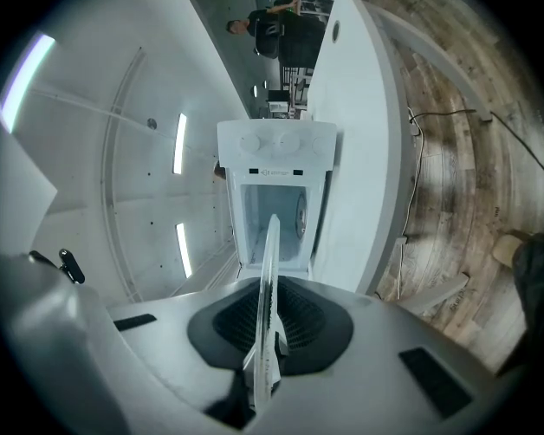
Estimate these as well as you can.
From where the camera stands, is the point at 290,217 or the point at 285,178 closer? point at 285,178
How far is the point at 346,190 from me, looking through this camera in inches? 8.9
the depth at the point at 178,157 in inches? 83.5
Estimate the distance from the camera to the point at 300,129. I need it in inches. 8.4
